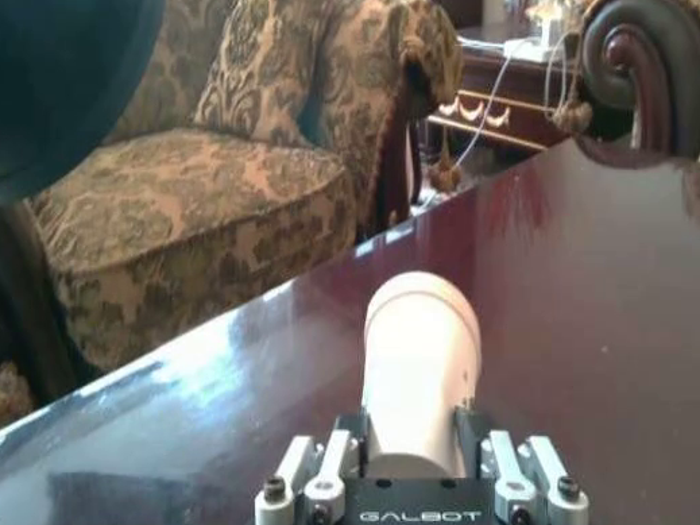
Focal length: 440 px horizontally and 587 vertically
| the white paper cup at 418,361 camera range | 0.204 m |
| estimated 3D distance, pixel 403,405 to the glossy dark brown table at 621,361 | 0.214 m |
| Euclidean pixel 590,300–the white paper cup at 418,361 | 0.240 m |
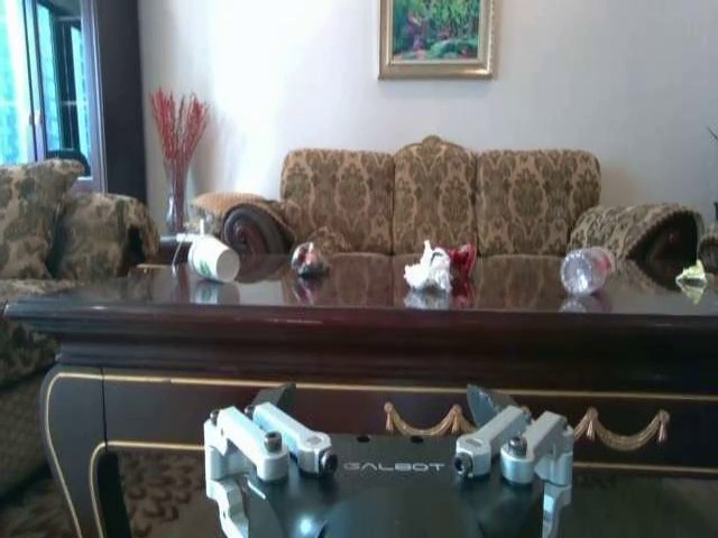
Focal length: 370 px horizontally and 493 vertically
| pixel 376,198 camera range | 2.343 m |
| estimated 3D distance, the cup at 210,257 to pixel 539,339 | 0.627 m |
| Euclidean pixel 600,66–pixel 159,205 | 3.274 m |
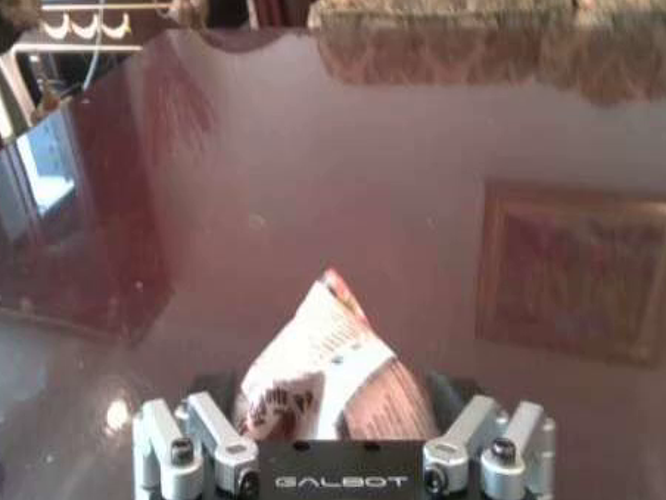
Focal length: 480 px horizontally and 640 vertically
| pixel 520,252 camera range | 0.304 m |
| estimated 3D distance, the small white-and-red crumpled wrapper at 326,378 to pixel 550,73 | 0.423 m |
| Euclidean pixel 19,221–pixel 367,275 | 0.279 m |
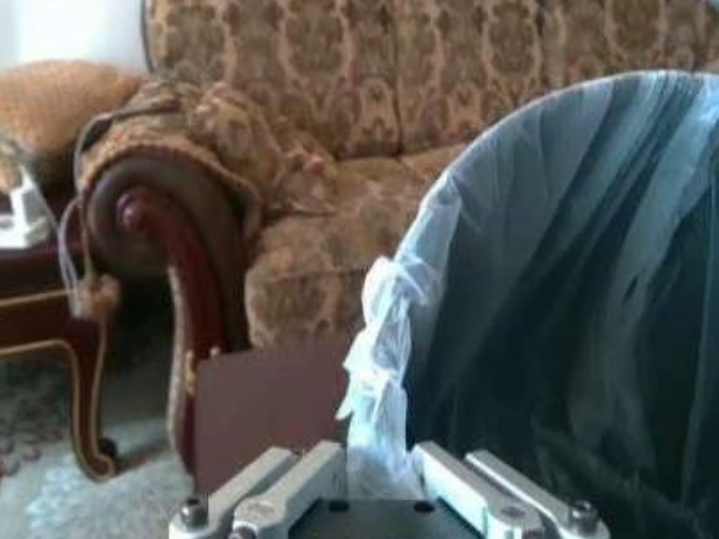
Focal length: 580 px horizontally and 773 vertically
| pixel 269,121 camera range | 1.497 m |
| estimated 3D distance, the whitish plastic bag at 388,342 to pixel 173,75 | 1.661 m |
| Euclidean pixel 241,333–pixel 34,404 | 0.759 m |
